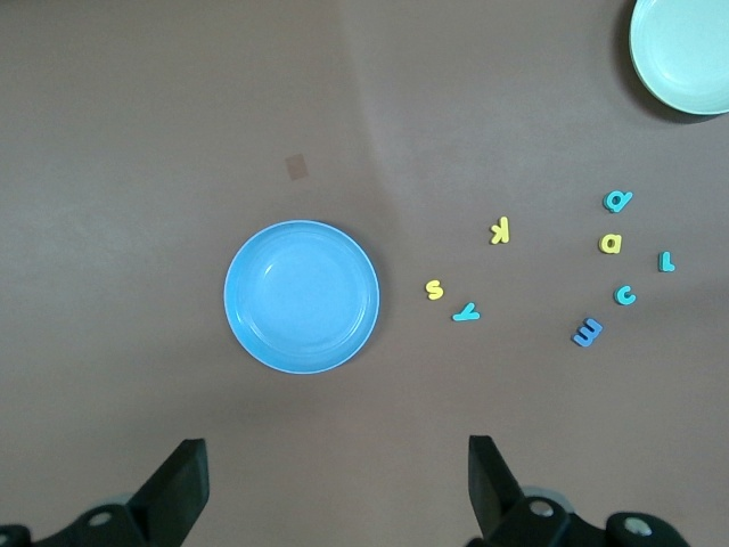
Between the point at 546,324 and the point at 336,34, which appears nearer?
the point at 336,34

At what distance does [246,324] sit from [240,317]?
12 millimetres

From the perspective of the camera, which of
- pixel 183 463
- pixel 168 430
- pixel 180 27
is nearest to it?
pixel 183 463

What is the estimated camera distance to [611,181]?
0.57m

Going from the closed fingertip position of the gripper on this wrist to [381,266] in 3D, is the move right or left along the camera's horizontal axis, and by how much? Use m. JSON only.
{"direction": "right", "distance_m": 0.027}

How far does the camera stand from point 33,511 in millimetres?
618

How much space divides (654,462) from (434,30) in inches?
25.60

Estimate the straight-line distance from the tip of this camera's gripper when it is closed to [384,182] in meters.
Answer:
0.45

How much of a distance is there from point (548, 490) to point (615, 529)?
1.988 ft

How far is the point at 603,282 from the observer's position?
1.908ft

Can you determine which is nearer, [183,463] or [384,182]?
[183,463]

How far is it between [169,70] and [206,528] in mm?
621

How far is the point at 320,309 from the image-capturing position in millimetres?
582

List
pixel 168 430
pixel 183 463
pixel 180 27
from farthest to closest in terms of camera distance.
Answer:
1. pixel 168 430
2. pixel 180 27
3. pixel 183 463

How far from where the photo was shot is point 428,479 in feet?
2.01

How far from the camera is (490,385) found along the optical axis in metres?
0.60

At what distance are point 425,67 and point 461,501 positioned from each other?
1.918 ft

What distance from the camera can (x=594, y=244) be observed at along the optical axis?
0.58 m

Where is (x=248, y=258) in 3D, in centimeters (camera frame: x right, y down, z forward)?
(-15.2, -2.6, 56.2)

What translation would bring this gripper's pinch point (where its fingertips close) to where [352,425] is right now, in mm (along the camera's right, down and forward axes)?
(-11, 139, 440)

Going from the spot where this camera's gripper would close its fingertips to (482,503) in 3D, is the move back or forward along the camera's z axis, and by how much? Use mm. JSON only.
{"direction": "back", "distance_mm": 32}

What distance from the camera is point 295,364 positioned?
579 millimetres

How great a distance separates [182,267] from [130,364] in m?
0.15

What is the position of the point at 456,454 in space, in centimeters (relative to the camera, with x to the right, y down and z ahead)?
(12.2, 24.3, 60.8)

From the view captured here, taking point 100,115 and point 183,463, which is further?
point 100,115

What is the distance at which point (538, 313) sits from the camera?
587mm

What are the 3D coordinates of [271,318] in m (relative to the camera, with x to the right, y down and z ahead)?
(-0.127, 0.053, 0.582)
